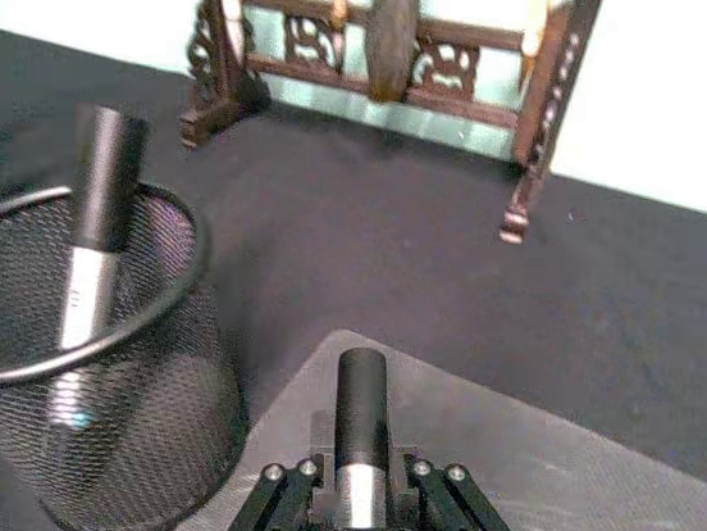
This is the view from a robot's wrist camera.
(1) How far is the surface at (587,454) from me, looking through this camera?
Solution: The surface at (587,454) appears at a camera distance of 0.204m.
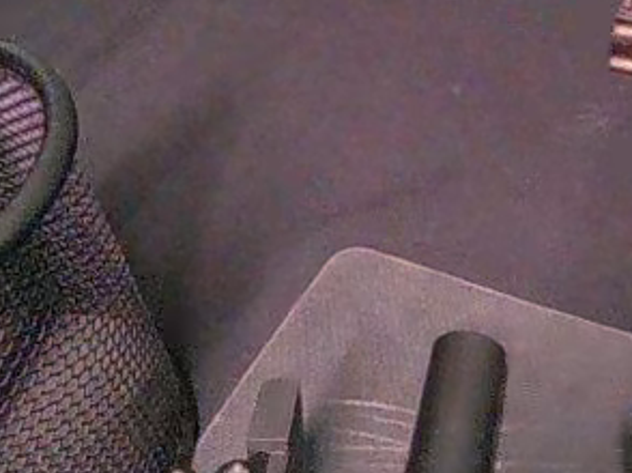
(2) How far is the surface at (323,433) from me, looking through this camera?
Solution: The surface at (323,433) appears at a camera distance of 0.218m.
